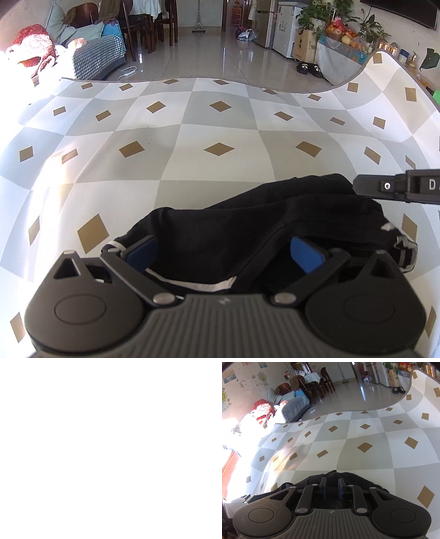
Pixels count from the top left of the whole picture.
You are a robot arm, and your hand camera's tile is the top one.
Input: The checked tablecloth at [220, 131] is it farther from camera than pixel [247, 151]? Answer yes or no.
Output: yes
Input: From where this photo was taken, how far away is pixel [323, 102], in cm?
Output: about 61.4 centimetres
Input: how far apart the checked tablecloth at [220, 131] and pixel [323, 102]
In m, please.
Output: about 0.446 metres
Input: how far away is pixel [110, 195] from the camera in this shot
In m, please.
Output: about 0.273 metres
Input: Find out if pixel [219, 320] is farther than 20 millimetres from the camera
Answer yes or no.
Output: yes
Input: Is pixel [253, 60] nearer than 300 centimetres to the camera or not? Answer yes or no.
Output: yes
